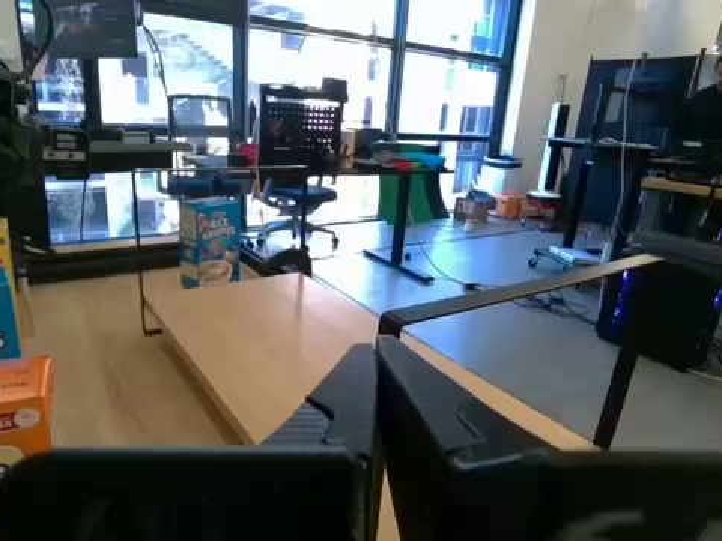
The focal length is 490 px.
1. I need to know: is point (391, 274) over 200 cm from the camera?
Yep.
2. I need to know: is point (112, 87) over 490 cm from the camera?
Nope.
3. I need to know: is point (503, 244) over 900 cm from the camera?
Nope.
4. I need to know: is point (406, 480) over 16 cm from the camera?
Nope.
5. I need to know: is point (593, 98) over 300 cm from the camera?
Yep.
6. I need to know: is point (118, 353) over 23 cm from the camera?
Yep.
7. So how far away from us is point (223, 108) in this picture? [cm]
Roughly 349 cm.
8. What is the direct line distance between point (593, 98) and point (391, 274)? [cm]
Roughly 220 cm.
